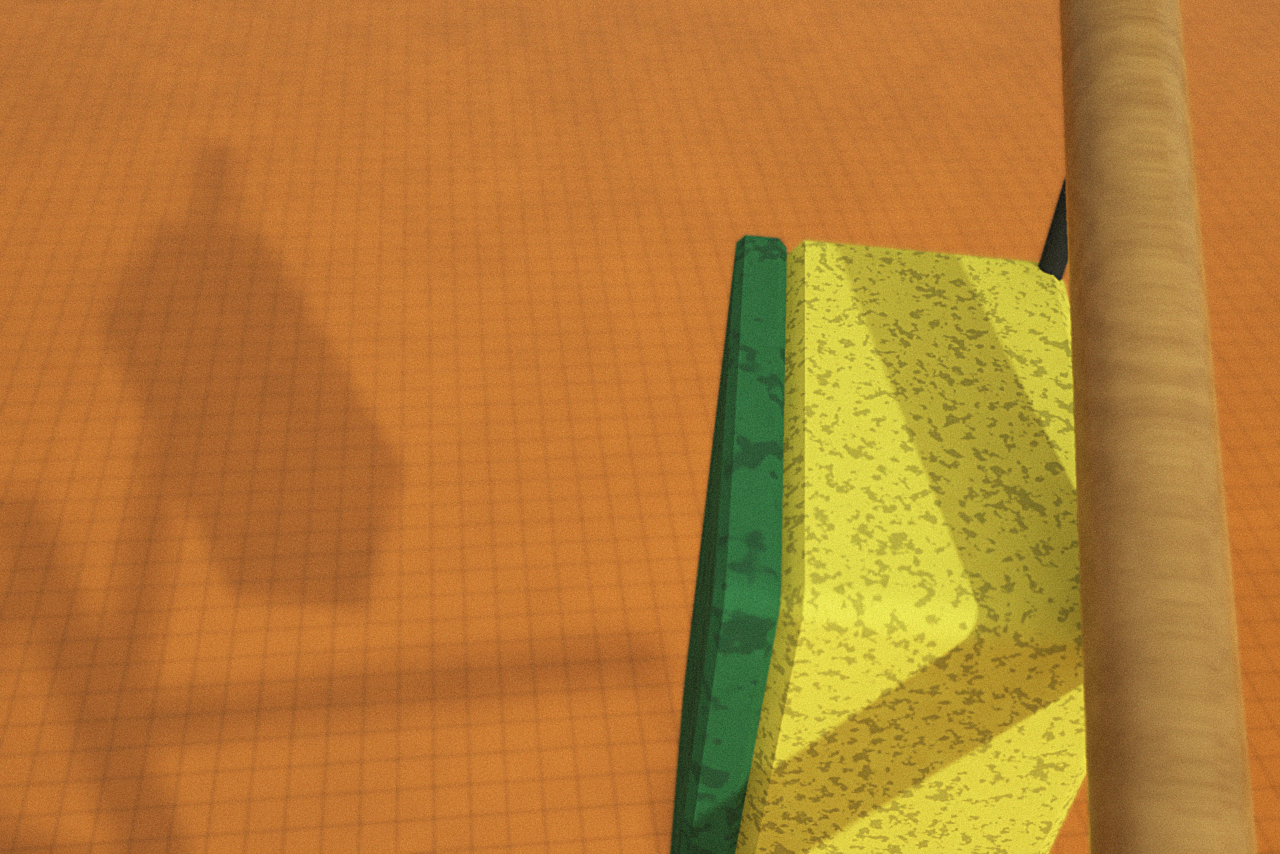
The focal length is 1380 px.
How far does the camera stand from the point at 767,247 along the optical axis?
0.529ft

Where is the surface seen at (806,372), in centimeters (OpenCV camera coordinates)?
(1.7, -0.6, 14.5)

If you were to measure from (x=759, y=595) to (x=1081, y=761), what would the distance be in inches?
1.47

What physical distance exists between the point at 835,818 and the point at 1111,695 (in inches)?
1.71

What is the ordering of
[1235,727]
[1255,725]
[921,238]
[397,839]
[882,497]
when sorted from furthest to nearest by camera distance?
1. [921,238]
2. [1255,725]
3. [397,839]
4. [882,497]
5. [1235,727]

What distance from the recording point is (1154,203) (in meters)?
0.125

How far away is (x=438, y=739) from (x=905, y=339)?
0.940 feet

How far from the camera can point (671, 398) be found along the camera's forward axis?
520mm

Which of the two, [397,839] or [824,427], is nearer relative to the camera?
[824,427]

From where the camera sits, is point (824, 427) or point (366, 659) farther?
point (366, 659)

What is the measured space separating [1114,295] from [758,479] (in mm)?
36

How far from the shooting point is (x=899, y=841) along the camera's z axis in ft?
0.472

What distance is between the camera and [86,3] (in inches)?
28.80

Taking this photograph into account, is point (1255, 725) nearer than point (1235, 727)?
No

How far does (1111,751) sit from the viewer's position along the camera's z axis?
105 mm

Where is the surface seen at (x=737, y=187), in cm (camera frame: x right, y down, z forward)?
(4.4, -10.9, 63.1)

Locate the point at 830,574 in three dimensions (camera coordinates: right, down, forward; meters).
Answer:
(0.017, 0.013, 0.124)

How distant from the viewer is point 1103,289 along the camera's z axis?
123mm

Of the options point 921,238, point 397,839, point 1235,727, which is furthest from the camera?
point 921,238

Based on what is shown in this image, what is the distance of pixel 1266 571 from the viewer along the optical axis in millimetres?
470

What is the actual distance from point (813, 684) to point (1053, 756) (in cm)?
2.5

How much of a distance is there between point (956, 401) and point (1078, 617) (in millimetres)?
29

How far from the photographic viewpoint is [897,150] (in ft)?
2.175
